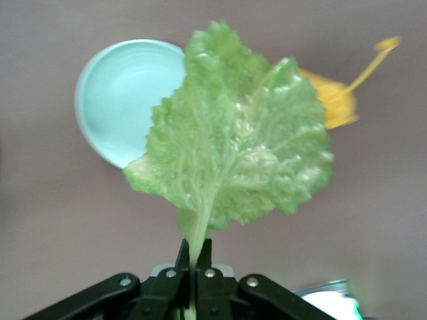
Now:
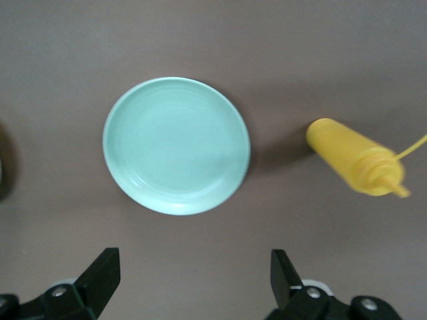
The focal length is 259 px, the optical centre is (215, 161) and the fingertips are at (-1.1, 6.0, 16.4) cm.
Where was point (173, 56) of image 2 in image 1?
[133, 19]
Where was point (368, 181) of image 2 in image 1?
[323, 115]
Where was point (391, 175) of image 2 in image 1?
[344, 106]
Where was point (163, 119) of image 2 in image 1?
[134, 83]
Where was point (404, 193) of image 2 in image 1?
[355, 119]
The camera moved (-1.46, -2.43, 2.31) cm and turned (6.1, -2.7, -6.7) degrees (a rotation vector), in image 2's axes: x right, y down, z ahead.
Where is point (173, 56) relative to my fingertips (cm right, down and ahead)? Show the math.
Match in image 1: (133, 19)
Lens distortion: small, but the shift is too small to rely on once the turn is undone
Estimated depth ≈ 33.5 cm
Right of the camera = (x - centre x) × depth / focal length = (173 - 215) × 33.5 / 259 = -5.4 cm
Down from the camera = (y - centre y) × depth / focal length = (56 - 161) × 33.5 / 259 = -13.6 cm
From the fingertips = (right, down, depth) - fingertips = (-5.4, -13.6, 33.5) - (-1.1, 6.0, 16.4) = (-4.3, -19.6, 17.1) cm
Between the fingers? no
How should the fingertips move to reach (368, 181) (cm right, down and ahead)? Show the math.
Match in image 1: (323, 115)
Lens distortion: small
Corrected for the turn = (323, 115) rotated by (-6.1, 2.7, 6.7) degrees = (339, 156)
Shift in x = 339 - 368 = -29 px
Pixels from centre = 339 - 215 = 124 px
Depth = (focal length × move right - pixels from centre × move ahead) / shift = (259 × (-1.46) - 124 × 2.31) / (-29) = (-378.14 - 286.44) / (-29) = -664.58 / (-29) = 22.9 cm
Right of the camera ≈ 13.7 cm
Down from the camera ≈ 1.8 cm
From the fingertips = (right, down, depth) - fingertips = (13.7, 1.8, 22.9) - (-1.1, 6.0, 16.4) = (14.8, -4.2, 6.5) cm
Between the fingers? no
